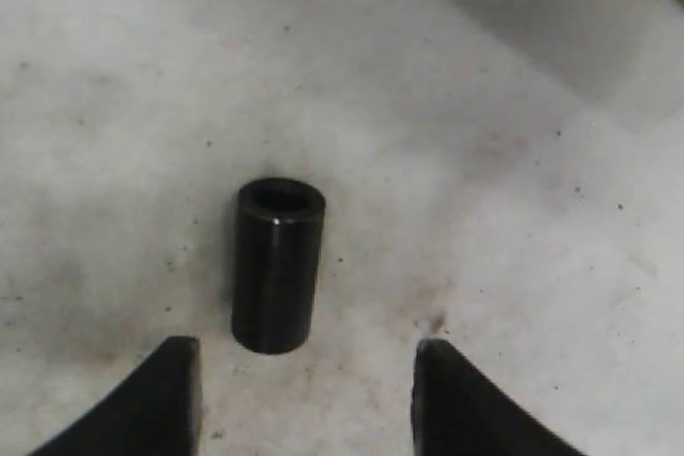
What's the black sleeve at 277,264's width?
1.8 cm.
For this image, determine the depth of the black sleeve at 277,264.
11.9 cm.
